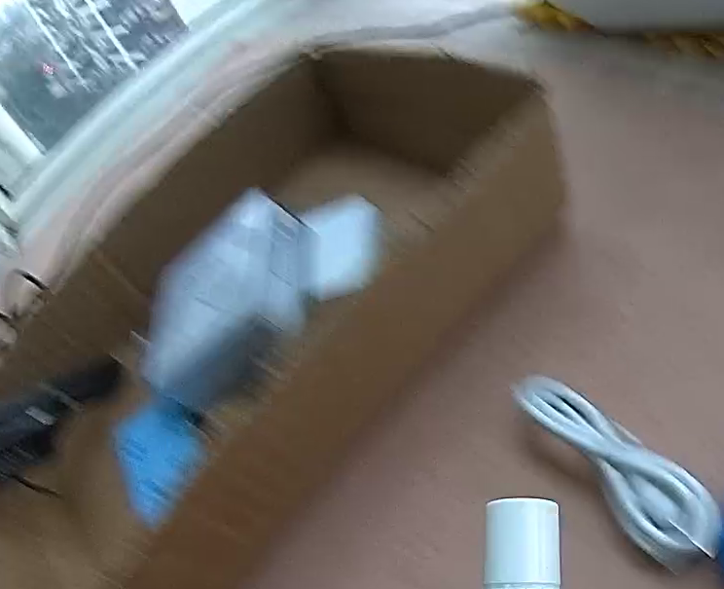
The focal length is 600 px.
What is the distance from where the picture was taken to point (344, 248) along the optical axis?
23.8 cm

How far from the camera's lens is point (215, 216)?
0.322 metres

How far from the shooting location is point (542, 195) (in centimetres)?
22.1

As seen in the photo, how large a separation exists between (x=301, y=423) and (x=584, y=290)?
0.116 m

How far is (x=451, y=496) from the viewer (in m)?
0.189

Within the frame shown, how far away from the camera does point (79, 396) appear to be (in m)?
0.264

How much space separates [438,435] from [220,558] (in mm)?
87

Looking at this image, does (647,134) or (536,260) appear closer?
(536,260)

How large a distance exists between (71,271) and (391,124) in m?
0.173

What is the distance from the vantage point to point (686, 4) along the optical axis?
0.283m

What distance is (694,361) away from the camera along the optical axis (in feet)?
0.594

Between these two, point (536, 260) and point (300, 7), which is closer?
point (536, 260)

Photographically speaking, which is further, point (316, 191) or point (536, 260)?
point (316, 191)

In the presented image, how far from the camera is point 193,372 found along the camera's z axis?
22.2cm

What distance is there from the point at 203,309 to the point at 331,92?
15.7 centimetres

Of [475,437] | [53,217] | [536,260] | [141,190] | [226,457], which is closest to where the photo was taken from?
[226,457]

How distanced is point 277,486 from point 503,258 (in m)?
0.115

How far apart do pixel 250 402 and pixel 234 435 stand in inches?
0.42

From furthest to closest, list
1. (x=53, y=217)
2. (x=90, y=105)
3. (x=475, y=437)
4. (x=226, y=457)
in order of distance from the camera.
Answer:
(x=90, y=105), (x=53, y=217), (x=475, y=437), (x=226, y=457)

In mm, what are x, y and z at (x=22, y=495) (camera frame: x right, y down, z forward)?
(-168, 79, 245)

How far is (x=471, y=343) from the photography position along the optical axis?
0.224 meters

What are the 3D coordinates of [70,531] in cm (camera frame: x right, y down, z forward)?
(-14.5, 9.8, 24.8)

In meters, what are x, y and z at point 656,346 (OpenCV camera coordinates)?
(0.101, 0.015, 0.191)
